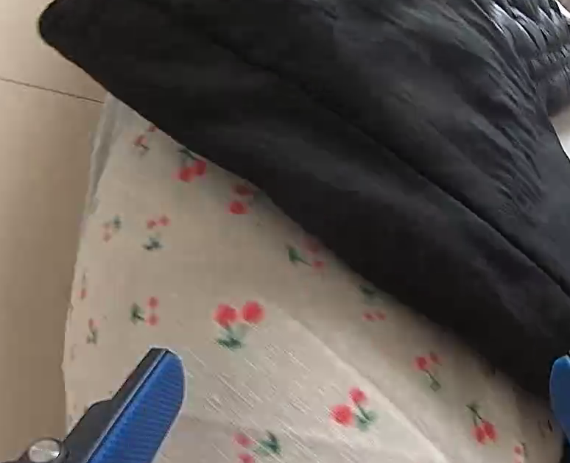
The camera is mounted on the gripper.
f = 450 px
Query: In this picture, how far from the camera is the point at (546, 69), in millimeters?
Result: Roughly 414 millimeters from the viewpoint.
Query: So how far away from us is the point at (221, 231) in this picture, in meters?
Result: Approximately 0.156 meters.
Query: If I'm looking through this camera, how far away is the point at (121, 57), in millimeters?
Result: 170 millimeters or so.
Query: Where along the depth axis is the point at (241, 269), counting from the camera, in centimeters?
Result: Close to 15.0 centimeters.
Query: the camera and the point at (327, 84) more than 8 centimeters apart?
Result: Yes
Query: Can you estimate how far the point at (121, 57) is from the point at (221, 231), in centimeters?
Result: roughly 8.6 centimeters
